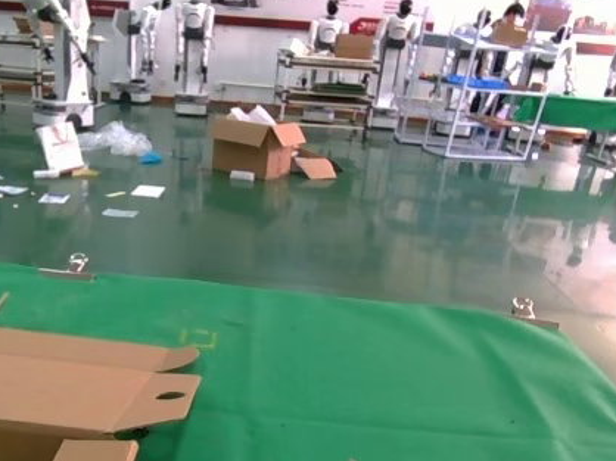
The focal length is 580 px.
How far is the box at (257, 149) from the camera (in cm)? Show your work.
Real size ≈ 56.4 cm
Edges: (214, 144), (291, 153)
Apparent size = √((291 - 214)² + (153 - 144)²) = 78 px
Distance from the camera = focal length × real size / apparent size = 580 × 56.4 / 78 = 419.4 cm
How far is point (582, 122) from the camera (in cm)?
482.6
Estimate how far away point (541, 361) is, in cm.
62.7
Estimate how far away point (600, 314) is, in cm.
266.7
